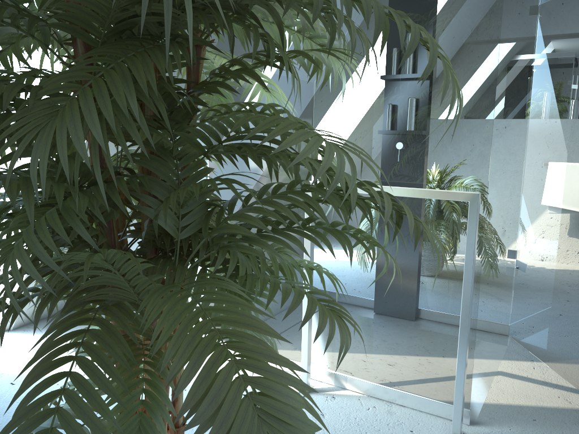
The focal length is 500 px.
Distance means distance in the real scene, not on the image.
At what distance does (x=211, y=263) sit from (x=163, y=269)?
8cm

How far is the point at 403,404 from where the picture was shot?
1.95 metres

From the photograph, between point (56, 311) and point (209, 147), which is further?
point (56, 311)

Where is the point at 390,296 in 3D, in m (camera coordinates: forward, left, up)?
(1.93, -0.39, -0.31)

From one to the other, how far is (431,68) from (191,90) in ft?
1.29

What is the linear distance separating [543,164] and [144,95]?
221 centimetres

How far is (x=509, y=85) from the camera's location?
2.53 m

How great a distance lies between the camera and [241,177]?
7.29ft

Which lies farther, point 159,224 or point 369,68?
point 369,68

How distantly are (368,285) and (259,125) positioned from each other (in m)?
1.49

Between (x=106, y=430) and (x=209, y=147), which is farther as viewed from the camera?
(x=209, y=147)

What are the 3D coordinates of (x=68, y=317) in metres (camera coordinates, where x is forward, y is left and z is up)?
(0.78, 0.34, -0.16)

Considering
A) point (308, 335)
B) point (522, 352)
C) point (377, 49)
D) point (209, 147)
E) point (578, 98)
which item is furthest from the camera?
point (522, 352)

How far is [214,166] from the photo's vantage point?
229 centimetres

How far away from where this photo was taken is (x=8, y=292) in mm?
619

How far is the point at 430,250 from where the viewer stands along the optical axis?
182cm

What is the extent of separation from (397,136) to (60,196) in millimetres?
1414

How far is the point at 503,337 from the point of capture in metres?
2.67

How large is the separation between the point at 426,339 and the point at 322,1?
1.52 metres

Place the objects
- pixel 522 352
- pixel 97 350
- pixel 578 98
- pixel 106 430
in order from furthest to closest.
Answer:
pixel 522 352 → pixel 578 98 → pixel 97 350 → pixel 106 430

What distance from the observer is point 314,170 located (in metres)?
0.82

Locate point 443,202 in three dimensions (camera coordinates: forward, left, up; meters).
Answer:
(1.78, -0.54, 0.05)

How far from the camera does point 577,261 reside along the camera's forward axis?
2121mm
